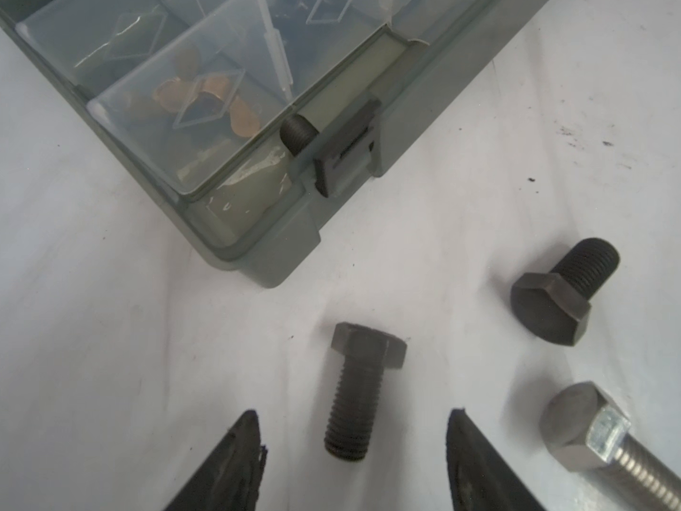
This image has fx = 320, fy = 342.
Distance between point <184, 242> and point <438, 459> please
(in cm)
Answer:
Roughly 13.6 centimetres
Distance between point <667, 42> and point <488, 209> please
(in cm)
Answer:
Roughly 14.0 centimetres
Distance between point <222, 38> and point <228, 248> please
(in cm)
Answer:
Roughly 7.7 centimetres
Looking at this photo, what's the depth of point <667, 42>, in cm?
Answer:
Roughly 16.0 centimetres
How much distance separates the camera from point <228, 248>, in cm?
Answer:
Roughly 9.5 centimetres
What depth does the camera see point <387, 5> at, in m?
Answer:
Roughly 0.169 metres
